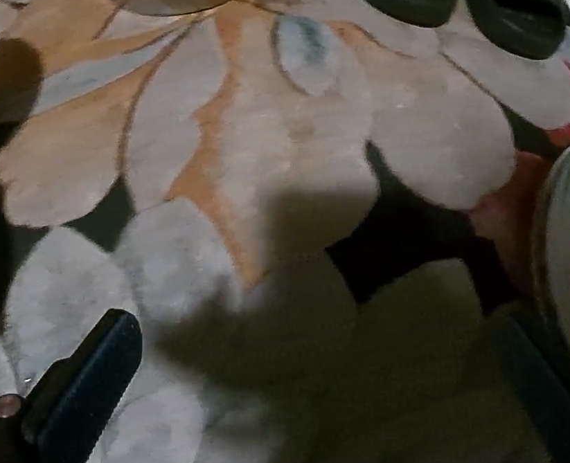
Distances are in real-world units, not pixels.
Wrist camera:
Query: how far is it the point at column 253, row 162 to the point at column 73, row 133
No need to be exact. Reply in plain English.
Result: Just about 11 cm.
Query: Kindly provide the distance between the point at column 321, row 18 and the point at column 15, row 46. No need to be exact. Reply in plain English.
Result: ~23 cm
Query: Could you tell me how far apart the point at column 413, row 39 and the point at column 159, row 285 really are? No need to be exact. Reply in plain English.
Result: That's roughly 24 cm.
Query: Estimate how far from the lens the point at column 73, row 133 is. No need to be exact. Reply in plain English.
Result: 23 cm, roughly.
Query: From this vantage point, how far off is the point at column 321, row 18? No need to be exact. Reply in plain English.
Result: The point at column 321, row 18 sits about 28 cm away.
